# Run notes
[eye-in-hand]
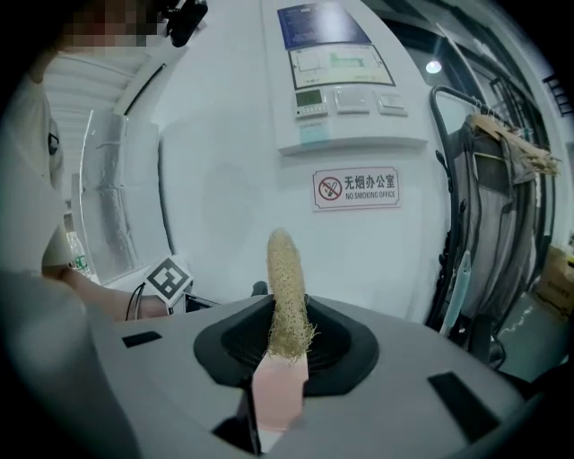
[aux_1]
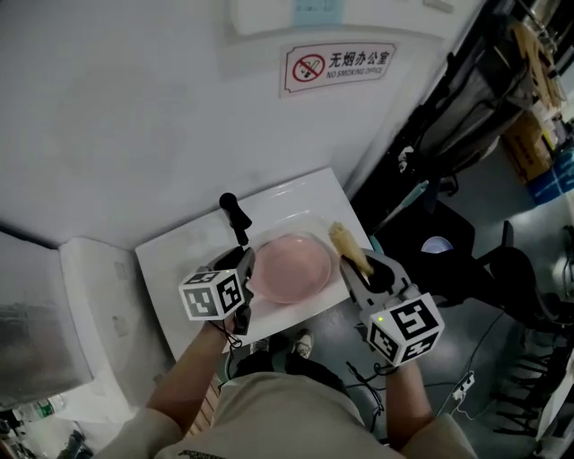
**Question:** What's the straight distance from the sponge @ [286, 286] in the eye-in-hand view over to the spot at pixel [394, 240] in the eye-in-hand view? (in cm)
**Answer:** roughly 40.7 cm

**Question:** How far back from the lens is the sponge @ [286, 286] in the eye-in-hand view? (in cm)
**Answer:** roughly 9.0 cm

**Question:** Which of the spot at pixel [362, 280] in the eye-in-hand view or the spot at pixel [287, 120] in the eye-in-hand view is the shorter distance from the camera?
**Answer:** the spot at pixel [287, 120] in the eye-in-hand view

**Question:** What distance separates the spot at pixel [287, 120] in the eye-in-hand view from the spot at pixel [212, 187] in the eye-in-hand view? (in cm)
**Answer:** roughly 34.5 cm

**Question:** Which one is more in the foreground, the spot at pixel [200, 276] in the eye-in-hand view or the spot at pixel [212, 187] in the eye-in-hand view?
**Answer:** the spot at pixel [212, 187] in the eye-in-hand view

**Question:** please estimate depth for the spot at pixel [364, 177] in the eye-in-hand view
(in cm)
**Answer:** roughly 33.8 cm

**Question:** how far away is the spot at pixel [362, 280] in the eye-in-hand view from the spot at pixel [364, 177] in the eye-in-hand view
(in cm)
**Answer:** roughly 31.1 cm

